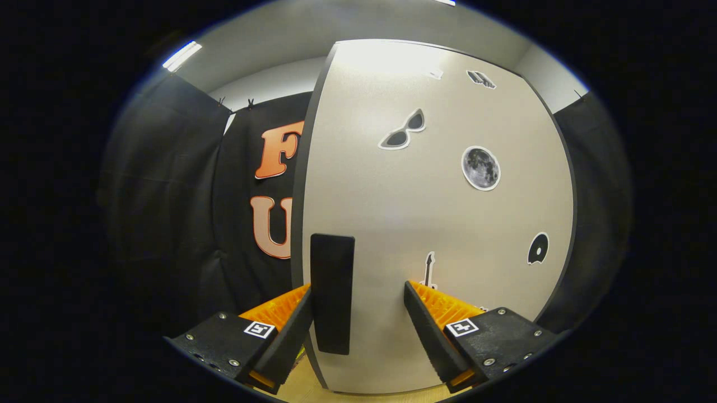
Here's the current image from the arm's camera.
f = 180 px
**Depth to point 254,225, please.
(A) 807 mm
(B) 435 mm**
A

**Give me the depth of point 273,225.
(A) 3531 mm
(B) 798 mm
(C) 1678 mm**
B

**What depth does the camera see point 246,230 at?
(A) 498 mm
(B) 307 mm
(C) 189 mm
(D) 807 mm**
D

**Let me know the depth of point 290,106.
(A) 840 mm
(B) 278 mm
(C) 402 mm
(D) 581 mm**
A

